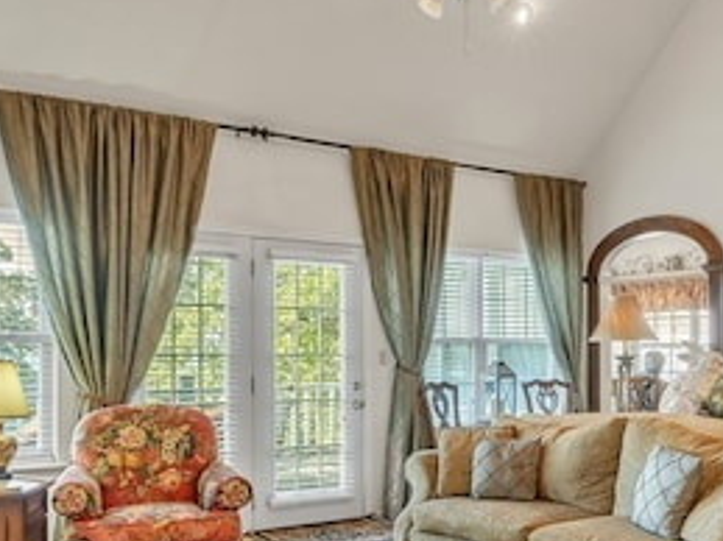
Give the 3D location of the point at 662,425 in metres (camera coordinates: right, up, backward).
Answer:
(1.45, -0.75, -4.00)

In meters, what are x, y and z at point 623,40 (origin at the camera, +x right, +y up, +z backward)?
(2.03, 1.75, -6.73)

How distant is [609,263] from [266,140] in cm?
316

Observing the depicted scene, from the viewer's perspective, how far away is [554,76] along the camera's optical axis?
6.72 meters

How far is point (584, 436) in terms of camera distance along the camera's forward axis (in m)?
4.31

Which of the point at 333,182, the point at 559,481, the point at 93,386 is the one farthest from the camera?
the point at 333,182

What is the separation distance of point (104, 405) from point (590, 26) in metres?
4.38

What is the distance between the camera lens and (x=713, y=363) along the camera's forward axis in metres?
4.73

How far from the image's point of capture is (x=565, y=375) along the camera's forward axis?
7.35m

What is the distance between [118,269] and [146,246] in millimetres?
240

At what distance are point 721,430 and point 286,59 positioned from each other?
3.59 metres

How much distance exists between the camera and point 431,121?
21.9ft

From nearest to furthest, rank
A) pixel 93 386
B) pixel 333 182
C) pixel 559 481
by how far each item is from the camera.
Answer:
pixel 559 481, pixel 93 386, pixel 333 182

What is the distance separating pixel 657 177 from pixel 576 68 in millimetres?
1111

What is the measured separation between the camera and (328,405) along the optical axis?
20.6ft

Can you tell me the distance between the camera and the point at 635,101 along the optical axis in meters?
7.16

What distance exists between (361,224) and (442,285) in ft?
3.03

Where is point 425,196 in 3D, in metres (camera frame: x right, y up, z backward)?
(0.51, 0.56, -6.73)

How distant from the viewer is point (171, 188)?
5.51 metres

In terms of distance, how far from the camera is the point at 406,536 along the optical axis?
4643mm

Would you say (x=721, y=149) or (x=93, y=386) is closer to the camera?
(x=93, y=386)

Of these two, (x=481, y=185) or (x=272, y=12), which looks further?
(x=481, y=185)

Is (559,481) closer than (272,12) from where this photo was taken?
Yes
